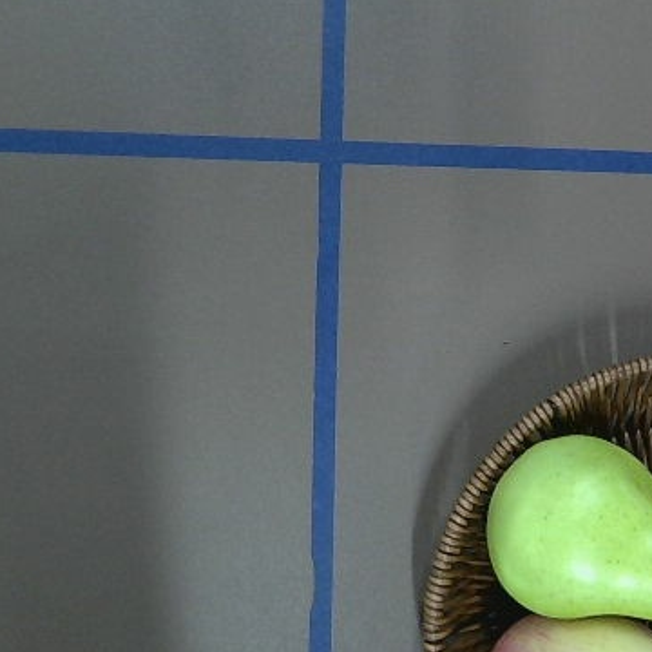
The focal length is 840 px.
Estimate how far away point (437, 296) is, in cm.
37.3
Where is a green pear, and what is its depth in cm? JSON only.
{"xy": [589, 538], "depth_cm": 30.2}
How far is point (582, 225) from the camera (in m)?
0.378
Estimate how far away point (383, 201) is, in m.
0.370
